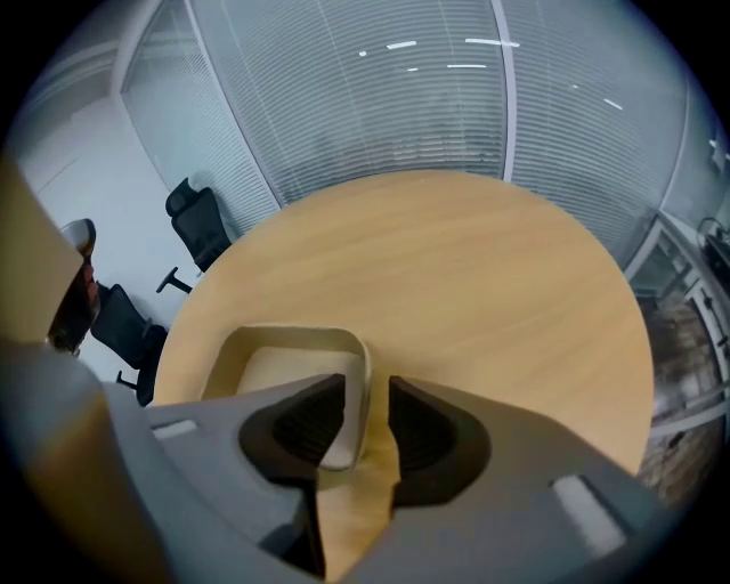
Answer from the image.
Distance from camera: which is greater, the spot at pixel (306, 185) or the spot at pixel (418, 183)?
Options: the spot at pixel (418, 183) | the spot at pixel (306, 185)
the spot at pixel (306, 185)

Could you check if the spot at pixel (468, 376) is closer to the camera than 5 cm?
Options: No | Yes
No

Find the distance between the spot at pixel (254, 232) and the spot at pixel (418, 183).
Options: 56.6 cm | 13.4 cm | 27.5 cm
56.6 cm

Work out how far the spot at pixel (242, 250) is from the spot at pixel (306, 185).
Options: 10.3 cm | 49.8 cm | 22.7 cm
49.8 cm

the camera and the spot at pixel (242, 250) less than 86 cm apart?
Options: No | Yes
Yes

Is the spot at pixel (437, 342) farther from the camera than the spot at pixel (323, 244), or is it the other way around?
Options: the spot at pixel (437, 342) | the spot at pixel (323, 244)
the spot at pixel (323, 244)

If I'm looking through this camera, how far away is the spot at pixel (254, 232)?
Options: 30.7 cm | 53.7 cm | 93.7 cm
53.7 cm

